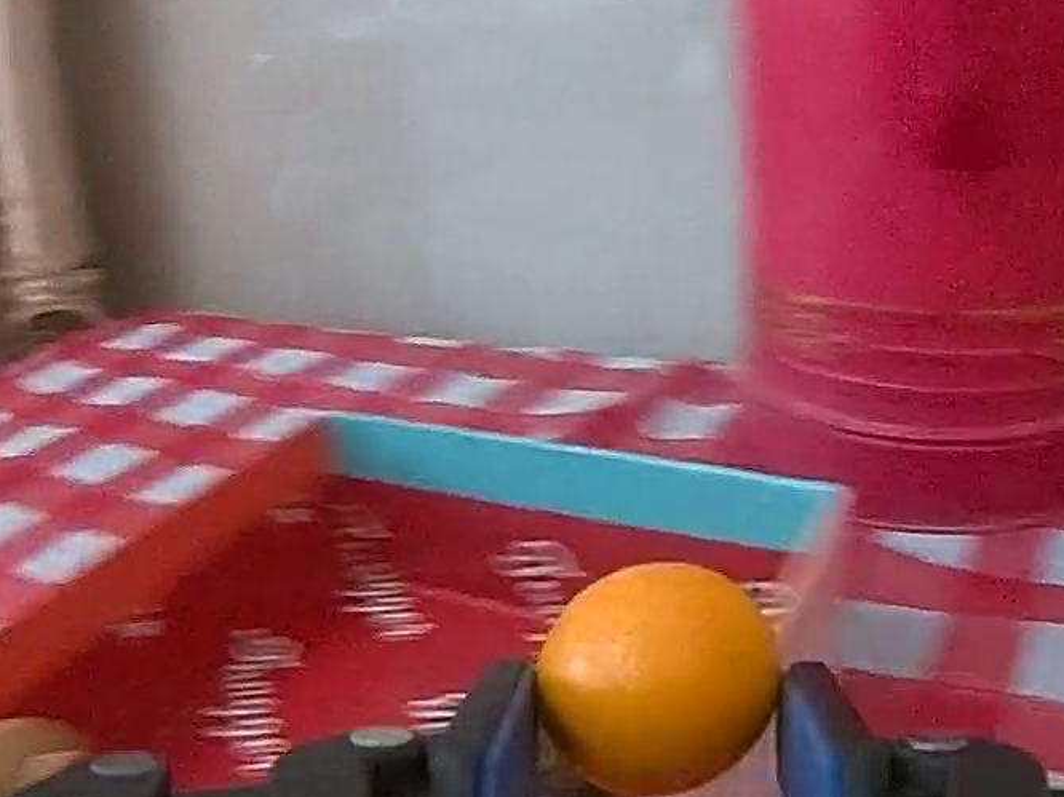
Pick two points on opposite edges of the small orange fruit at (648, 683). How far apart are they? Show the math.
Actual size: about 2.6 cm
Opposite edges: (562, 753), (752, 601)
Size in the image = sqrt((752 - 562)^2 + (753 - 601)^2) = 243 px
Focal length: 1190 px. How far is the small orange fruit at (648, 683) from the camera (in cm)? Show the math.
Depth = focal length * actual size / size in the image = 1190 * 2.6 / 243 = 12.7 cm
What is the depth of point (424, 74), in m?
0.59
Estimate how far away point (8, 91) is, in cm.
62.5
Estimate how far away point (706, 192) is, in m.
0.55
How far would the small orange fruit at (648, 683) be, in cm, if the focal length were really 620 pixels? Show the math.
Depth = focal length * actual size / size in the image = 620 * 2.6 / 243 = 6.6 cm
